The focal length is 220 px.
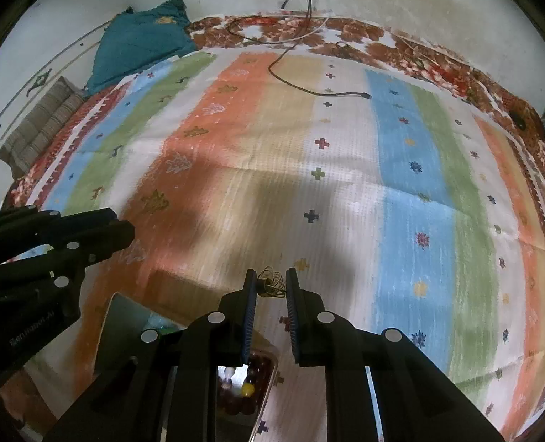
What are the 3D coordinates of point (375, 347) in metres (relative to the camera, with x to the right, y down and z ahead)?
(0.038, 0.046, 0.064)

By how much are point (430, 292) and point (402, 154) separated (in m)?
0.196

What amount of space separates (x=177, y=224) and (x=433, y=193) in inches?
13.04

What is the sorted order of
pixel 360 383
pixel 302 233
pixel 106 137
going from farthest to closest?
pixel 106 137, pixel 302 233, pixel 360 383

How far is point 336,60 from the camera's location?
1.383 ft

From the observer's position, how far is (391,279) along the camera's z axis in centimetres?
19.6

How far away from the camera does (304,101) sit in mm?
330

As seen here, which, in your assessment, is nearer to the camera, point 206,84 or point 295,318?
point 295,318

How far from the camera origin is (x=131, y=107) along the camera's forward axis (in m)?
0.374

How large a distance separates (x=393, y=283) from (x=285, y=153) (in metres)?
0.202

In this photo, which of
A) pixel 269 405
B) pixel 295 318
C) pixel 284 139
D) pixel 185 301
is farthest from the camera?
pixel 284 139

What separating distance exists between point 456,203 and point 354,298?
0.215m

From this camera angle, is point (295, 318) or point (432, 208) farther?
point (432, 208)

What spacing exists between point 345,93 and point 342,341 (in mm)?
406

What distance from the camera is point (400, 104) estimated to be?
1.107 ft

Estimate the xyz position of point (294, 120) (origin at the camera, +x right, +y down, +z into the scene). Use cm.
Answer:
(3.4, -15.3, 30.7)

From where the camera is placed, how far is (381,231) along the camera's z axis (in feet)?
0.719

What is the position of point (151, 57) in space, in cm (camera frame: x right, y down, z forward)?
(-38.0, -51.5, 46.1)

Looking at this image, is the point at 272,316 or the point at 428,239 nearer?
the point at 272,316

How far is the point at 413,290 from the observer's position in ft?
0.620

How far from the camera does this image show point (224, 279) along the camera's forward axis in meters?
0.206

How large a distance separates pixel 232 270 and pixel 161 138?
0.243m

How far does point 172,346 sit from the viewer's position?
2.51 inches
